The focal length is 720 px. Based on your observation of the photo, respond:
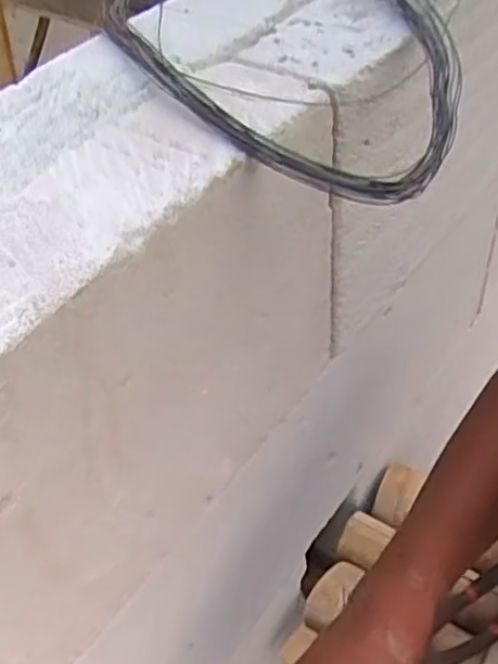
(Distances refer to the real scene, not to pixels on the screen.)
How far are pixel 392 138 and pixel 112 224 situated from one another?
0.209m

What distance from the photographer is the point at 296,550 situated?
0.603m

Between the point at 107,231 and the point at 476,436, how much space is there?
268 millimetres

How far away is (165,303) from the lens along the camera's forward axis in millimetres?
297

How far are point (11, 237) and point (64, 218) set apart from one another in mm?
21

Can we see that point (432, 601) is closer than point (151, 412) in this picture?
No

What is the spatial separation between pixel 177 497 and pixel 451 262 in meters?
0.366

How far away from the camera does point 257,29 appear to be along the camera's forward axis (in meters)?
0.397

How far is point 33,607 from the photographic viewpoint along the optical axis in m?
0.311

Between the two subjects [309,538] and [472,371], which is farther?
[472,371]

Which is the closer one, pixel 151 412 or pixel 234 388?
pixel 151 412

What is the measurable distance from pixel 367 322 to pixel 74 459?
0.264 metres

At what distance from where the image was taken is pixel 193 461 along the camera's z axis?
380 mm

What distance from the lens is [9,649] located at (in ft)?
1.011

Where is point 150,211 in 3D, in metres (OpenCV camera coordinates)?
(-0.039, -0.047, 0.280)

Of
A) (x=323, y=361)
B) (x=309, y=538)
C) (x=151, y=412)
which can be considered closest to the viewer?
(x=151, y=412)

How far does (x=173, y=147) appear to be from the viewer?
12.23 inches

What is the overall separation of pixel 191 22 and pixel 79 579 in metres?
0.299

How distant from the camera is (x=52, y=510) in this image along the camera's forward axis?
298mm

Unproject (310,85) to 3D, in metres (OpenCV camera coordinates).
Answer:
(0.031, -0.122, 0.350)

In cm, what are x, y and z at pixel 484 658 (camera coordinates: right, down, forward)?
(18.3, 25.2, 56.5)

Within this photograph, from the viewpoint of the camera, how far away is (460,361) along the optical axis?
0.822m

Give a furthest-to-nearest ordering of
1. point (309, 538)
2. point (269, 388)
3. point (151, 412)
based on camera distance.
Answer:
1. point (309, 538)
2. point (269, 388)
3. point (151, 412)
